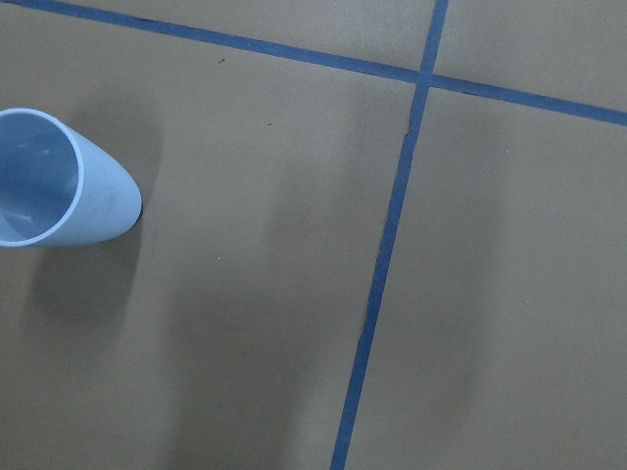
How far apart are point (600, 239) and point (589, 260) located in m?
0.018

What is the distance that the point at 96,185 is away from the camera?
0.267 meters

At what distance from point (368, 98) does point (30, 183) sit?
250 millimetres

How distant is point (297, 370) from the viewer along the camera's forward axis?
0.339m

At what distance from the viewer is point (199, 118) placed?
35.8 centimetres

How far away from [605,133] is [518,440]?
9.31 inches

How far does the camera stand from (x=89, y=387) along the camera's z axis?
1.137ft

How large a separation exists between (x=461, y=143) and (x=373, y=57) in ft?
0.315

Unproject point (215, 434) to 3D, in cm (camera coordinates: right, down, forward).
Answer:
(-7.5, 15.0, 33.9)

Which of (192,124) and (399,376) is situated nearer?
(399,376)

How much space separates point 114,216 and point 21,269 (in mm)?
118

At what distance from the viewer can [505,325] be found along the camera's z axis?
33.4cm

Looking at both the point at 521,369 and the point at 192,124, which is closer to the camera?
the point at 521,369

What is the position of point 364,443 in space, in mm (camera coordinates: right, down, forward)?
(37, 154, 333)

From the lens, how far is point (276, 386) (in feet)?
1.113

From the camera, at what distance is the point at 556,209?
0.338 metres

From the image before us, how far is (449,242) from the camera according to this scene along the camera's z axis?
0.341m

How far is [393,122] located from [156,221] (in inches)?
7.85

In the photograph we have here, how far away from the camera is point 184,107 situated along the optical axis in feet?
1.178

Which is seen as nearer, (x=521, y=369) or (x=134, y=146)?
(x=521, y=369)

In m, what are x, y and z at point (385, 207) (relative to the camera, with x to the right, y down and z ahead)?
(0.054, -0.020, 0.345)
